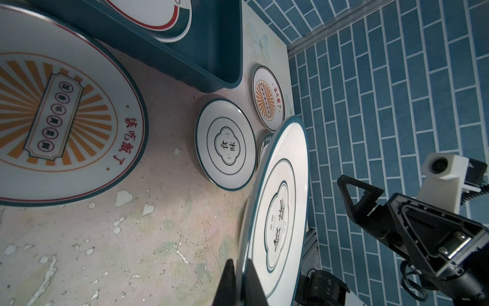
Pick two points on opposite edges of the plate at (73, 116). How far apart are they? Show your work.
True span ≈ 17.4 cm
Edge pixels: (73, 29), (73, 201)
Apparent span = 201 - 29 = 172 px
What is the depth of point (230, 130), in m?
0.39
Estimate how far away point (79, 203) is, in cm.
19.2
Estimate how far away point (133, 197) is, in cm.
23.3
